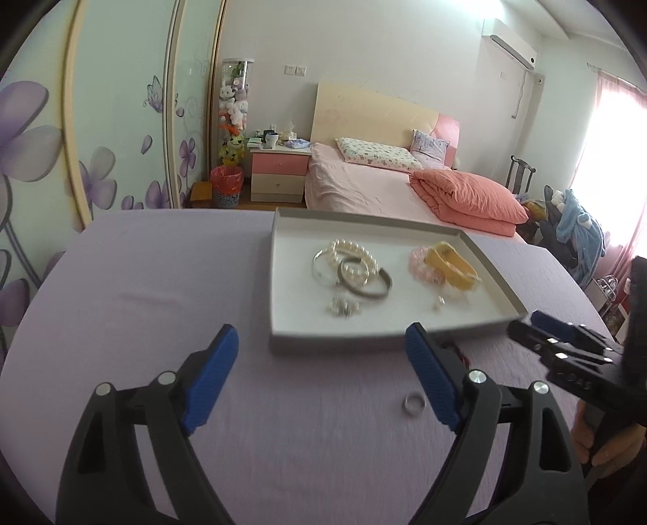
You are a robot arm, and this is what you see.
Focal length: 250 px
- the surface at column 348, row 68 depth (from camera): 1.610 m.
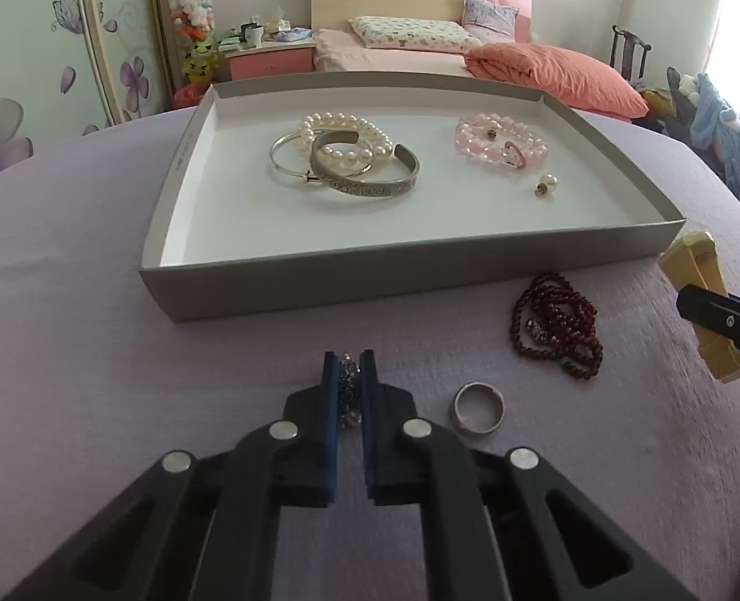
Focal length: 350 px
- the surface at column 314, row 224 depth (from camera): 0.174 m.
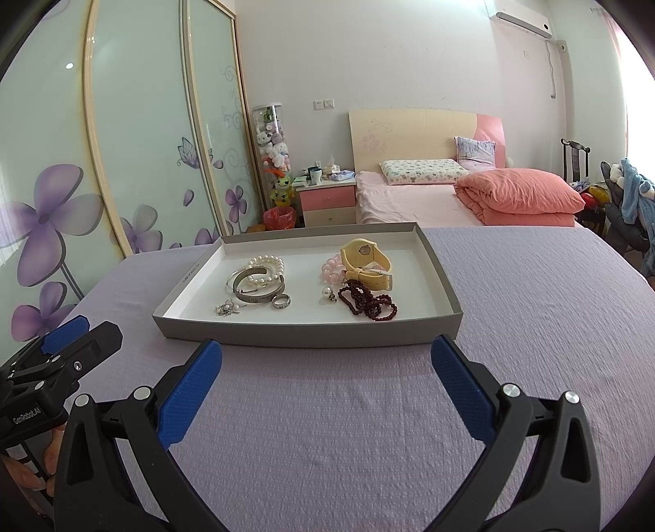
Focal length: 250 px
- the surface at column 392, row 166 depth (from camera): 1.790 m.
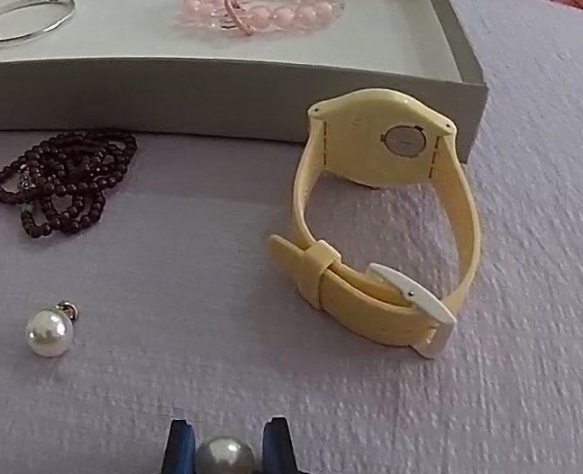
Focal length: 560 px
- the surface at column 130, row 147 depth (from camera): 0.199 m.
